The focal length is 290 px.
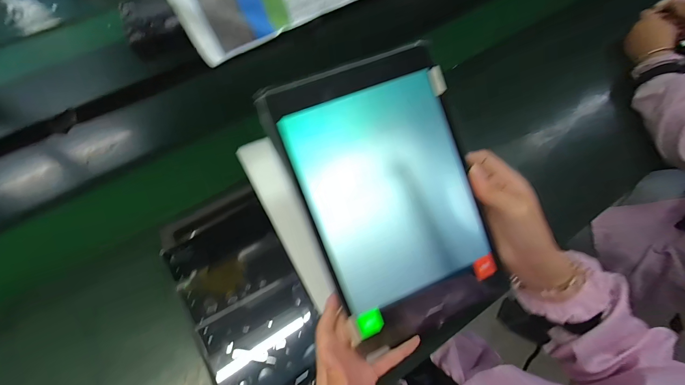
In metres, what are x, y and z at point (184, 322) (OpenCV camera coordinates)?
(-0.223, 0.184, 0.412)

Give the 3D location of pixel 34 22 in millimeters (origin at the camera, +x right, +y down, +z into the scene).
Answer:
(-794, -440, 752)

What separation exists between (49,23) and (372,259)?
106.8 cm

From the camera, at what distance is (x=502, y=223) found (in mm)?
275

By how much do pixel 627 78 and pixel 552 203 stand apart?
0.395 m

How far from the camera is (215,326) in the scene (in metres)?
0.379

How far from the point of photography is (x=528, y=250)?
0.887 ft

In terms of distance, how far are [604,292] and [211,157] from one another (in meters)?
0.666

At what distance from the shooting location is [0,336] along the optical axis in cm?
42.2

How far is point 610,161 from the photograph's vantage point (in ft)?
2.289

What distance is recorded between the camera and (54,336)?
43.5cm

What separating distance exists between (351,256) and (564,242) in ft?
3.821

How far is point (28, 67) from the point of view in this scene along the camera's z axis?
0.704 meters

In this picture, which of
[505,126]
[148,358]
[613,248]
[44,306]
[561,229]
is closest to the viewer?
[148,358]

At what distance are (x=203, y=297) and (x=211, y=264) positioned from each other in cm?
4.6

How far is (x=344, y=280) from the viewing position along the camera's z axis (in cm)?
26.8

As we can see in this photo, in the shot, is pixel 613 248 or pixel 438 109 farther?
pixel 613 248

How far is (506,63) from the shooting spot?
79.6 centimetres

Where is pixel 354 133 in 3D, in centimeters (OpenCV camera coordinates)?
(1.2, -5.5, 27.3)

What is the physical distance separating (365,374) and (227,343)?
0.193 meters

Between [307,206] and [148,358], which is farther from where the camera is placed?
[148,358]

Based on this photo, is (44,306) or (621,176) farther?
(621,176)

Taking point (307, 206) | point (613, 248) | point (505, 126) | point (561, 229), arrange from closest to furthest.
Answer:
1. point (307, 206)
2. point (613, 248)
3. point (505, 126)
4. point (561, 229)
